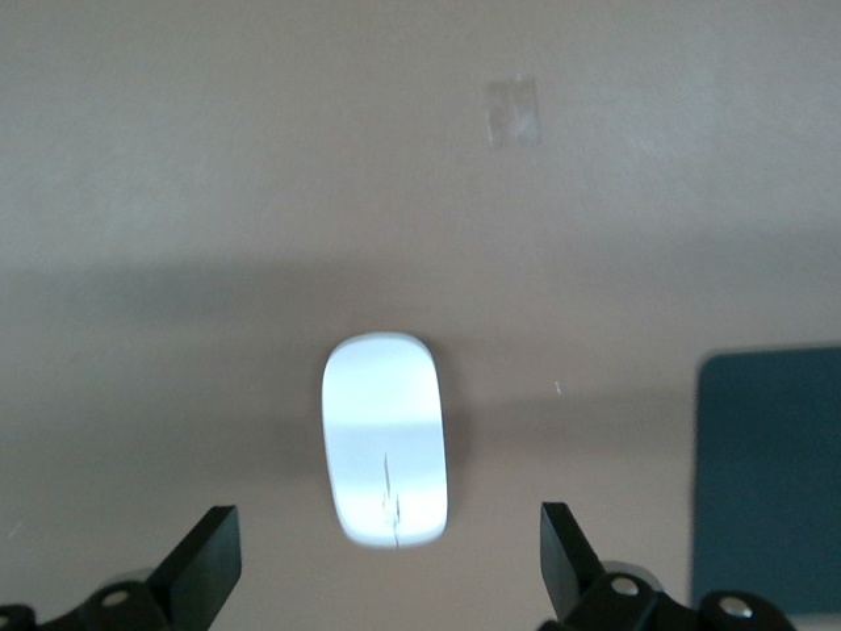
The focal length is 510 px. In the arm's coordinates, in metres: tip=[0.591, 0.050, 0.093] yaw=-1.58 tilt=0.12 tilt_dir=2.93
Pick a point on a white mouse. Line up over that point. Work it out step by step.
White mouse: pixel (381, 400)
Where the gripper would land: (408, 406)
Gap right in the image ≈ -0.013 m
Gap up in the image ≈ 0.003 m
Image right, in the arm's axes = (cos(yaw), sin(yaw)) = (cos(-1.58), sin(-1.58)) = (-0.009, -1.000)
Image up, in the arm's axes = (-sin(yaw), cos(yaw)) = (1.000, -0.009)
Move = gap right · image right + gap up · image up = -0.013 · (-0.009, -1.000) + 0.003 · (1.000, -0.009) = (0.003, 0.013) m
Target = tip + move = (0.591, 0.050) + (0.003, 0.013) = (0.594, 0.063) m
Distance to move = √(0.003² + 0.013²) = 0.013 m
Lined up before moving (within 0.02 m)? 0.013 < 0.02, so yes
